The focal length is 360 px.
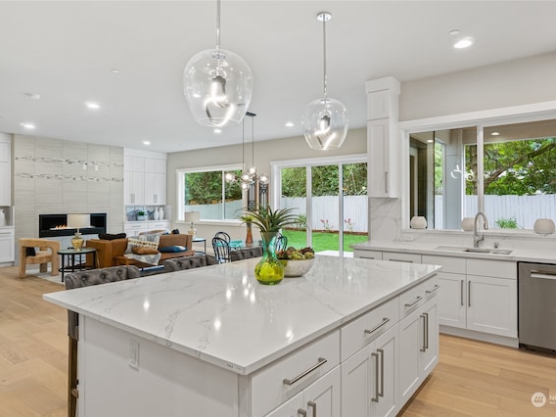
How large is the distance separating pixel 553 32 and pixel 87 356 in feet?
14.2

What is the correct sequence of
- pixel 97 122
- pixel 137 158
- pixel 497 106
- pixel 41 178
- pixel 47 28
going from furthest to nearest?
pixel 137 158
pixel 41 178
pixel 97 122
pixel 497 106
pixel 47 28

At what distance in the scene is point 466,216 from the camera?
424 cm

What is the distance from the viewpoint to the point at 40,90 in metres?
5.00

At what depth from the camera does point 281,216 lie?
2.11 m

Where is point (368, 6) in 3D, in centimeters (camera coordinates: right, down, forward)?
(71, -159, 282)

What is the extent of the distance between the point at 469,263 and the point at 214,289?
269 cm

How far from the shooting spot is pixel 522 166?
12.8ft

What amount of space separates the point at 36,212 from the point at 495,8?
908 centimetres

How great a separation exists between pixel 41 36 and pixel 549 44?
4809 mm

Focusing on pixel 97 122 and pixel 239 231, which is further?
pixel 239 231

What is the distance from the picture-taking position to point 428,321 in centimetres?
248

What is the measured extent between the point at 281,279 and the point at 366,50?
8.76 feet

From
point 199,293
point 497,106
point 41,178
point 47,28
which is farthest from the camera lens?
point 41,178

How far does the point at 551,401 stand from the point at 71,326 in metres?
3.11

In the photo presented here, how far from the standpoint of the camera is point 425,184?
4576 millimetres

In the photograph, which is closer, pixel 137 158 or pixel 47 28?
pixel 47 28

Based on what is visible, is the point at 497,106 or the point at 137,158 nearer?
the point at 497,106

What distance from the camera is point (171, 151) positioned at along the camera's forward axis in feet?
34.2

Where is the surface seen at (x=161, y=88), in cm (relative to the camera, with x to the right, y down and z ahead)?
(-156, -160, 489)

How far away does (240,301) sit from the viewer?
1.71 metres

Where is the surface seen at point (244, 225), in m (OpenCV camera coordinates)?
(-0.83, 0.42, 8.98)

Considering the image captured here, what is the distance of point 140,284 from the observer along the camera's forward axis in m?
2.14
